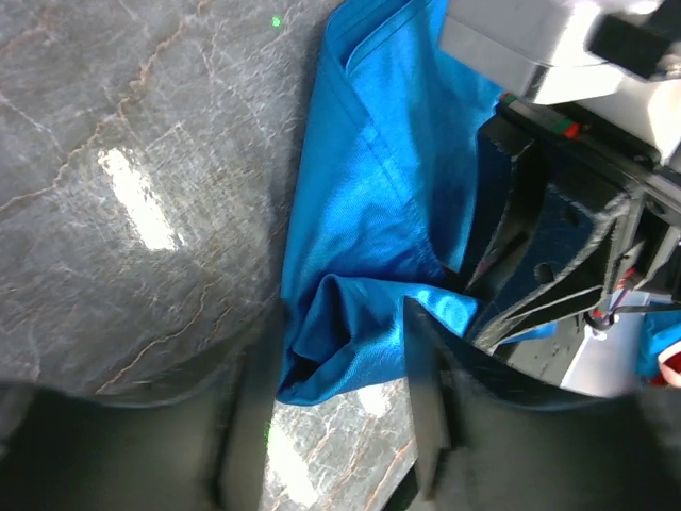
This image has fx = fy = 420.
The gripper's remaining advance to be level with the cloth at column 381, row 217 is four centimetres.
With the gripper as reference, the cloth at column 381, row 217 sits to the right.
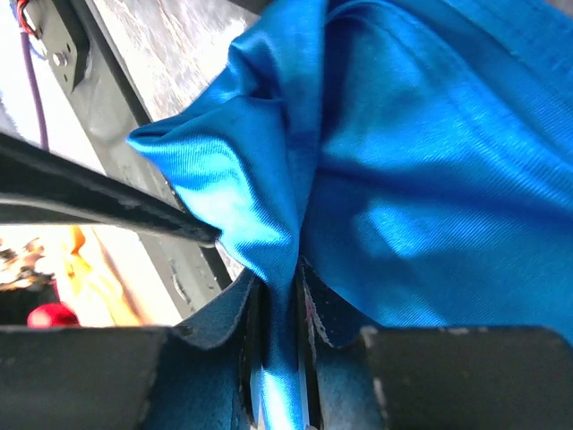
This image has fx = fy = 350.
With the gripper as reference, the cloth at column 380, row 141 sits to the right.
